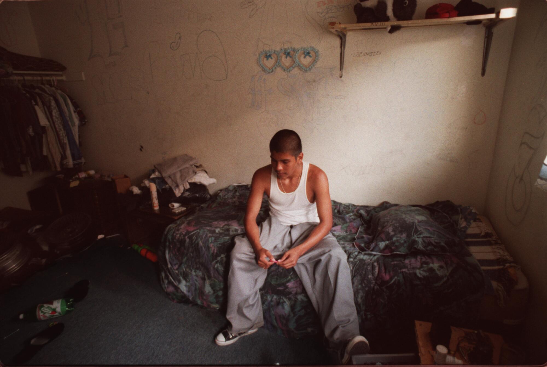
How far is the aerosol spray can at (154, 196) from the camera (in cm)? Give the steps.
Edges: (152, 182), (156, 210)
True size: about 25.1 cm
Apparent size = sqrt((156 - 152)^2 + (210 - 182)^2) = 28 px
Focal length: about 270 px
Distance = focal length * true size / apparent size = 270 * 25.1 / 28 = 242.0 cm
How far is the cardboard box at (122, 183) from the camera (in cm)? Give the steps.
Edges: (112, 178), (130, 178)
True size: about 19.5 cm
Apparent size = 130 - 112 = 18 px
Distance = focal length * true size / apparent size = 270 * 19.5 / 18 = 292.5 cm
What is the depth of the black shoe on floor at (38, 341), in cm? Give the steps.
Edges: (12, 364), (61, 322)
True size: about 37.9 cm
Apparent size = sqrt((61 - 12)^2 + (364 - 322)^2) = 65 px
Distance = focal length * true size / apparent size = 270 * 37.9 / 65 = 157.4 cm
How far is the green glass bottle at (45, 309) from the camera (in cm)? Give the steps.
Edges: (18, 317), (74, 304)
True size: about 38.4 cm
Apparent size = sqrt((74 - 18)^2 + (317 - 304)^2) = 57 px
Distance = focal length * true size / apparent size = 270 * 38.4 / 57 = 181.9 cm
